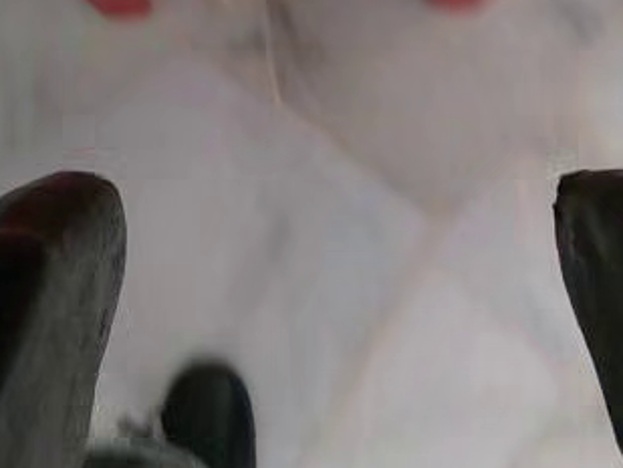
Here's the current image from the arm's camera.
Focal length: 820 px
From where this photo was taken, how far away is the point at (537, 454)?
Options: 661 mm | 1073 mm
661 mm

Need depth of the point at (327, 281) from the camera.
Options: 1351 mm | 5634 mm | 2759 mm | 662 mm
662 mm

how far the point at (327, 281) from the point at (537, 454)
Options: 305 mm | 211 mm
211 mm

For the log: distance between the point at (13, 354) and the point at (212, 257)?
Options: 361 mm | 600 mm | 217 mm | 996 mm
600 mm

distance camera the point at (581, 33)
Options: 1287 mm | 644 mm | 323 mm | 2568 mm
644 mm

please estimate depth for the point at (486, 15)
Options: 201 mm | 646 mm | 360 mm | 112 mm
646 mm

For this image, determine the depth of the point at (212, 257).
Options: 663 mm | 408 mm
663 mm

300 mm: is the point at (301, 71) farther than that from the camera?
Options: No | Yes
Yes

